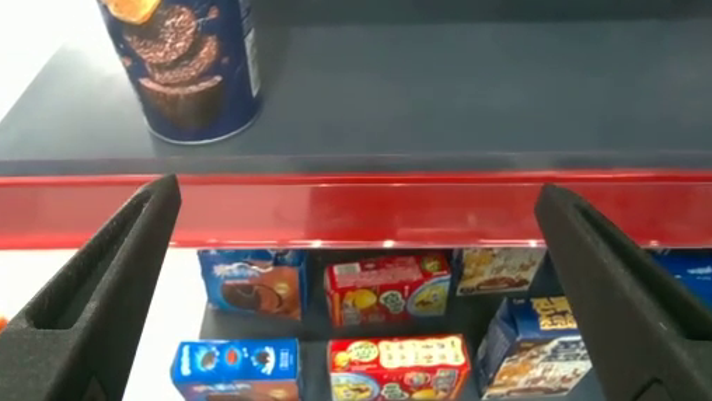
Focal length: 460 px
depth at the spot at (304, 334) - 58.4 cm
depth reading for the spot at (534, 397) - 53.0 cm
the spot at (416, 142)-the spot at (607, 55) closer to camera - the spot at (416, 142)
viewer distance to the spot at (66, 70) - 26.5 cm
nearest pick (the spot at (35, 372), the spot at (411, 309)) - the spot at (35, 372)
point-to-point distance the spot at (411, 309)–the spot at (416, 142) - 39.3 cm
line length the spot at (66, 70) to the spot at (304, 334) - 42.1 cm
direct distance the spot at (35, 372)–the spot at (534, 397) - 56.6 cm
